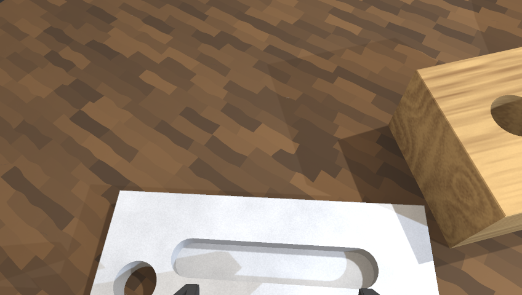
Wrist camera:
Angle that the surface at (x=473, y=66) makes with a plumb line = 90°
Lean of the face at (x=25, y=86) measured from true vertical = 90°
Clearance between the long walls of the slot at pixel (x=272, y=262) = 22 millimetres
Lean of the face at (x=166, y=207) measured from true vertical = 90°
